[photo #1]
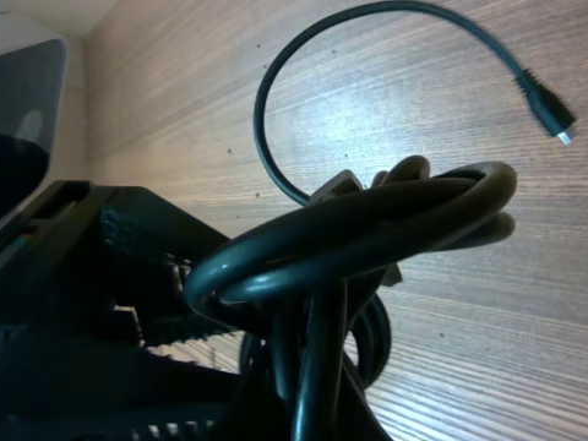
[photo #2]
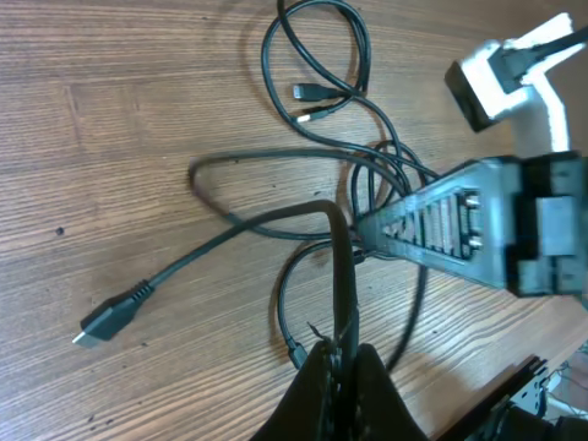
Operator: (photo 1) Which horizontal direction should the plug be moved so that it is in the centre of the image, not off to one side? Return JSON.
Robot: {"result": "left"}
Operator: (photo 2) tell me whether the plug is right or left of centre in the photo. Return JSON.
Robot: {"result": "left"}
